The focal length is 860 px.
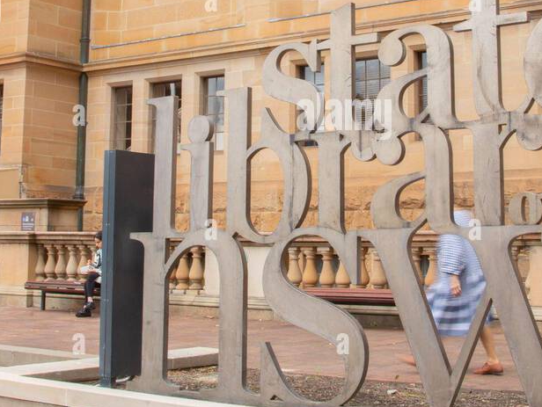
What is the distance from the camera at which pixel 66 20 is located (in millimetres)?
21401

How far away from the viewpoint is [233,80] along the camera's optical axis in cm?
1885

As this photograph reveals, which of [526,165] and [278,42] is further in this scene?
[278,42]

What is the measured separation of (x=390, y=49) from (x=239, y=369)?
2418 mm

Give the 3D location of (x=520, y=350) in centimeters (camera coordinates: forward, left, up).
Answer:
(489, -143, -84)

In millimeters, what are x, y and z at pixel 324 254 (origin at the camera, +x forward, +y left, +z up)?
(13508, -841, -795)

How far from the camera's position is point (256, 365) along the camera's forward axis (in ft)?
27.9

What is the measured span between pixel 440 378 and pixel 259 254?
8905 mm

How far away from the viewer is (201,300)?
48.1 feet

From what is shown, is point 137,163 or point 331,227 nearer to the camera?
point 331,227

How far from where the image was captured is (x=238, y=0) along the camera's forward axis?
759 inches

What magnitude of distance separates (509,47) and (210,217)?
387 inches

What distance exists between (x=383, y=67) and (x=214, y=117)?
16.6ft

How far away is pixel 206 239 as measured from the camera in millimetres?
6320

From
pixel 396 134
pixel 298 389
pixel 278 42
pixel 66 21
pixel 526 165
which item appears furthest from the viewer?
pixel 66 21

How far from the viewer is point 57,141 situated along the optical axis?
2124cm

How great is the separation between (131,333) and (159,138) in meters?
1.55

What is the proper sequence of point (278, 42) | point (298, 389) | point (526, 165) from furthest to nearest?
point (278, 42) > point (526, 165) > point (298, 389)

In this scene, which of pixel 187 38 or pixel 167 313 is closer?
pixel 167 313

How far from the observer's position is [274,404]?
571 cm

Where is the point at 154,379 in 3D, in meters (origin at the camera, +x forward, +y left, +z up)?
(6.41, 0.83, -1.27)

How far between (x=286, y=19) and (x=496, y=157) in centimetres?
1334

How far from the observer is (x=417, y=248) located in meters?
12.6
